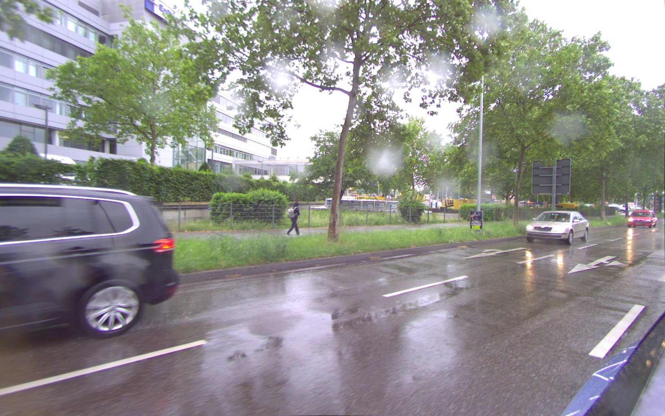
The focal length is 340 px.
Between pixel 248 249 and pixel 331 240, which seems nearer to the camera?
pixel 248 249

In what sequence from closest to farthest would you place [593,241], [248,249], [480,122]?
[248,249] → [593,241] → [480,122]

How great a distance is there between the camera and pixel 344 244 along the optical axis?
11.2 metres

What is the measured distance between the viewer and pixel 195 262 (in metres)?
7.05

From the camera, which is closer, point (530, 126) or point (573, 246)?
point (573, 246)

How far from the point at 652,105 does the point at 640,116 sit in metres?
1.20

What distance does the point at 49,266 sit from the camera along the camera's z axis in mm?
3518

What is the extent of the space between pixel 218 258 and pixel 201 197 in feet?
52.4

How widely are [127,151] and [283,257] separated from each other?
51.0m

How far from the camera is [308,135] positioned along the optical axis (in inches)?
1327

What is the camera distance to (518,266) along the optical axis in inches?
344

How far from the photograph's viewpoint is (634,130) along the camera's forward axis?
3233cm

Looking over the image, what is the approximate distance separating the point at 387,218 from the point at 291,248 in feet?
56.3

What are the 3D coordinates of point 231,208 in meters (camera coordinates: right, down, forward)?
(-4.88, 0.20, 17.40)

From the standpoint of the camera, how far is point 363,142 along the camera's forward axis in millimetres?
13916

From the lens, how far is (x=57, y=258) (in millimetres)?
3528

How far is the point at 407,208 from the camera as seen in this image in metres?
28.1

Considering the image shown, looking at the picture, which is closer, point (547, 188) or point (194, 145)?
point (547, 188)

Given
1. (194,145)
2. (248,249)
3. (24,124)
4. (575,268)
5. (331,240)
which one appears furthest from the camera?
(194,145)

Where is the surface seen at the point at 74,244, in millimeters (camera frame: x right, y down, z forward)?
(-2671, 409, 3627)

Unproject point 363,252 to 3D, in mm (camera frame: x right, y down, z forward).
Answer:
(1025, 1361, 9927)

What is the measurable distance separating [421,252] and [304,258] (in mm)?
4688

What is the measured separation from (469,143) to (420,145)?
87.1 ft
